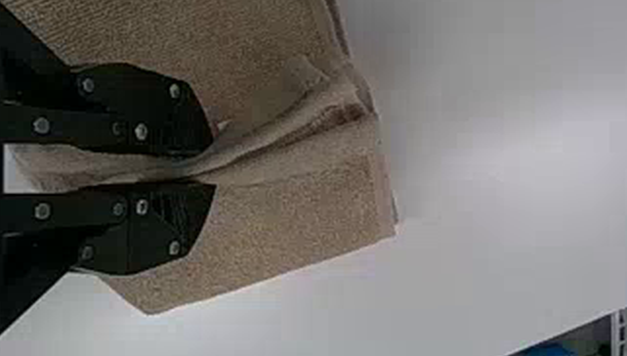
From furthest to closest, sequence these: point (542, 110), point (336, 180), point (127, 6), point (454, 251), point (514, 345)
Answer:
point (514, 345) > point (454, 251) > point (542, 110) > point (336, 180) > point (127, 6)

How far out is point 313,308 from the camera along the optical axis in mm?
364

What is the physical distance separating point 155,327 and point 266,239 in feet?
0.48

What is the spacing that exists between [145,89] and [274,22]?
0.10 m

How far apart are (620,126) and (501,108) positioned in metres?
0.11

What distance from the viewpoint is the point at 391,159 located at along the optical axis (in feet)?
1.00

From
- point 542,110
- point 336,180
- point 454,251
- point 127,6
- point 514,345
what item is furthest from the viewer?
point 514,345

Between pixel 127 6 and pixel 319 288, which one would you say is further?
pixel 319 288

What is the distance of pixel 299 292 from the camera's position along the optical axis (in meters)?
0.35

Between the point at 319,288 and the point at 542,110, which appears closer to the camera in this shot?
the point at 542,110

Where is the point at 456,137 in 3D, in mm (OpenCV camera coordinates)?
(105, -29, 301)

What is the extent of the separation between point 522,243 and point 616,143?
0.11 m

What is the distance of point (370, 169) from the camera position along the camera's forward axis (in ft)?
0.85

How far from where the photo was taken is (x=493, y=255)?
0.36m

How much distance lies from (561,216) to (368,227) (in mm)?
188

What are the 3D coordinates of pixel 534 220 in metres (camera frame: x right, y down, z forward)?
(0.189, 0.036, 0.346)

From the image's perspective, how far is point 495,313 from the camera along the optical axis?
0.40 meters

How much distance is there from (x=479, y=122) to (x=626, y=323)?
1879 mm

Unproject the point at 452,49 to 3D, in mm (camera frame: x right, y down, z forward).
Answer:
(92, -84, 270)

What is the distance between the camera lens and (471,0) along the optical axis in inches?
10.06

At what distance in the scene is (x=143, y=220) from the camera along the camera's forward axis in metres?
0.16

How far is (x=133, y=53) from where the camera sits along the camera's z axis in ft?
0.78

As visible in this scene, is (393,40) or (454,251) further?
(454,251)
